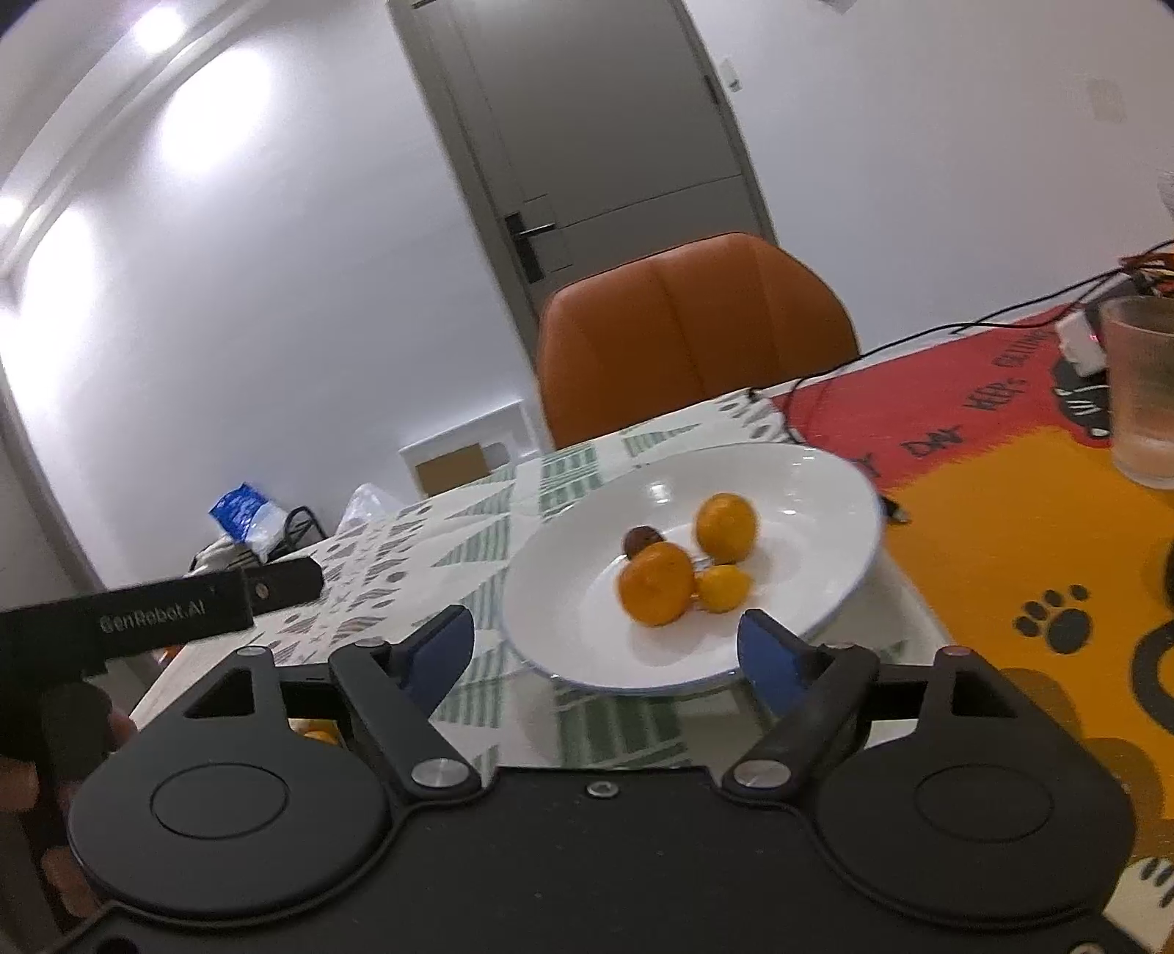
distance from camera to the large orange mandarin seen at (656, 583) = 262 millimetres
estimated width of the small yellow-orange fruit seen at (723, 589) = 28 millimetres
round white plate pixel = (587, 565)
